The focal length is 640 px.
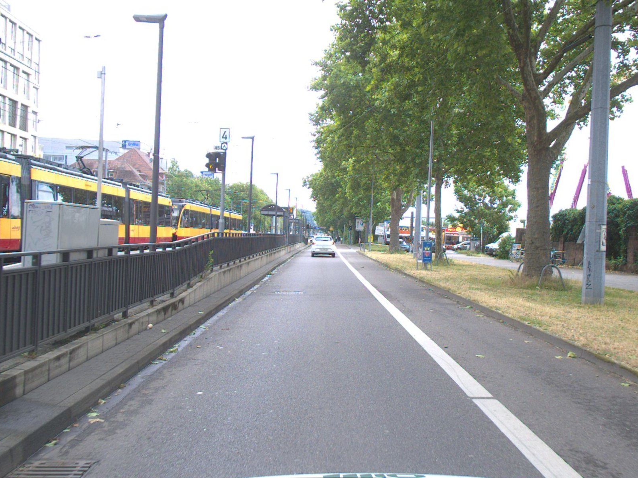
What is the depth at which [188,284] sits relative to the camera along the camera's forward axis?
12.9 meters

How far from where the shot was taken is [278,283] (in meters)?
21.5

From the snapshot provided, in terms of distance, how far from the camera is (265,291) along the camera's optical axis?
18.2 metres

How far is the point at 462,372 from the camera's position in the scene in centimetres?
735

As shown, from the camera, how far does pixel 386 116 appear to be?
3417cm

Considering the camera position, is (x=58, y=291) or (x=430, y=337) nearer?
(x=58, y=291)

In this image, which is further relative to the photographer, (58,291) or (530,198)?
(530,198)

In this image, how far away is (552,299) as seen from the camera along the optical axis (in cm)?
1563

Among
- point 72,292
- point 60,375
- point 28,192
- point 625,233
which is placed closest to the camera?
point 60,375

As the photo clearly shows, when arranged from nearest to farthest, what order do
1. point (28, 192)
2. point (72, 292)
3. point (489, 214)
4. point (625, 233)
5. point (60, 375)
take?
point (60, 375), point (72, 292), point (28, 192), point (625, 233), point (489, 214)

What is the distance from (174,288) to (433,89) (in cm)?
1414

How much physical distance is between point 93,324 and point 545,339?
6.58 meters

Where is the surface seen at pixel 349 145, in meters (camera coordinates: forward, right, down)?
(37.76, 1.83, -5.27)

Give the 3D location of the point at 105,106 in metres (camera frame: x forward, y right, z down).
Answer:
(7.84, -2.57, -1.52)

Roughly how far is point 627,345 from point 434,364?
288cm

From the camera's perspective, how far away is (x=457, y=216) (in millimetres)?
78347

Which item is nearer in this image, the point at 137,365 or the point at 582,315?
the point at 137,365

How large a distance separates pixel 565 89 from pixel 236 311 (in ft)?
65.0

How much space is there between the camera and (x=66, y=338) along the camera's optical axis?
22.2ft

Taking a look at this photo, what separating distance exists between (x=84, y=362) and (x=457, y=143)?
2826 cm

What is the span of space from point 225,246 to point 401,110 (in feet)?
52.6

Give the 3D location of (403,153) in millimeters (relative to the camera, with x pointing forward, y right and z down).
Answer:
(38848, 5107, -4924)

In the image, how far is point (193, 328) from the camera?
34.0 ft
